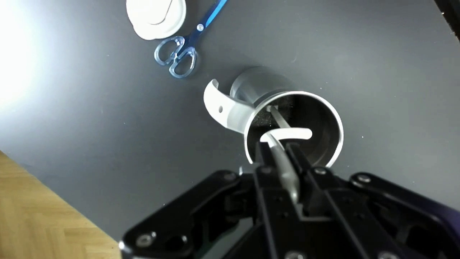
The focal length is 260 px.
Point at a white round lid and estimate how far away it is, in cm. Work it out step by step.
Position in the image: (157, 15)
Endpoints: (129, 19), (184, 19)
Size in the image = 184 - 129 = 55 px
Physical size ≈ 8.3 cm
Distance from the camera = focal length × physical size / size in the image = 260 × 8.3 / 55 = 39.2 cm
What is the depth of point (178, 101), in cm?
45.0
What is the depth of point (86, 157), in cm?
47.2
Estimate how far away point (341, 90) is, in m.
0.454
